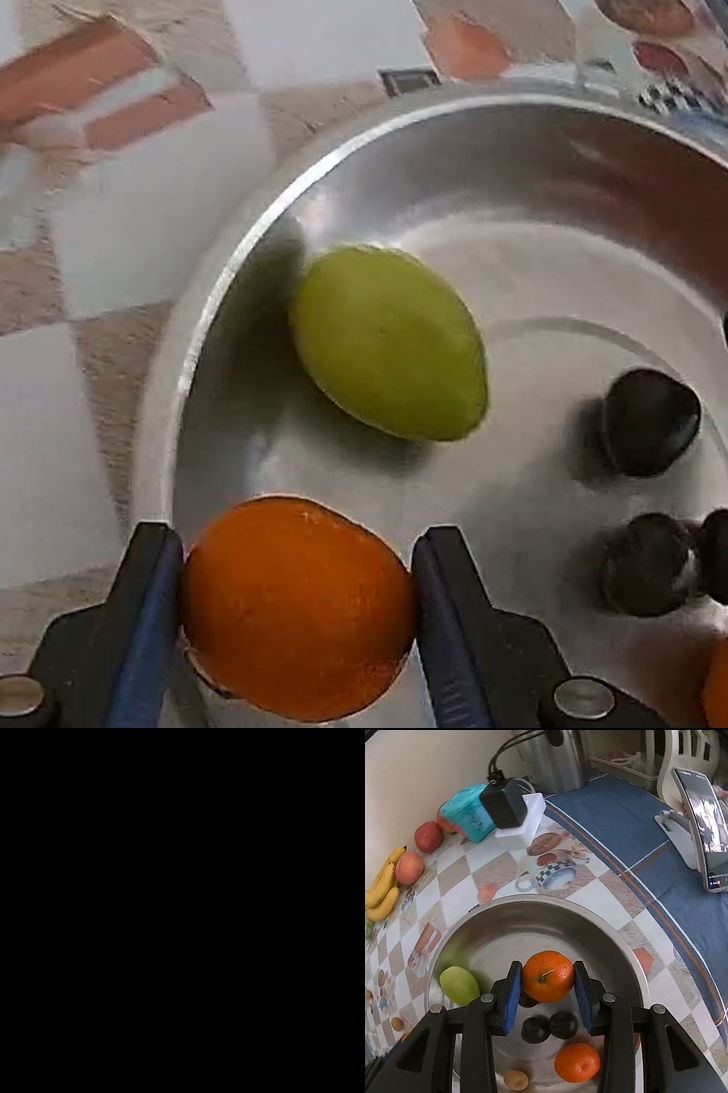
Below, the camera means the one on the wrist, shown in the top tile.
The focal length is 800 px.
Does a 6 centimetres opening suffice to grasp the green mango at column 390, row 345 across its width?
Yes.
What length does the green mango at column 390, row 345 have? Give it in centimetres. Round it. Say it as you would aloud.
Five centimetres.
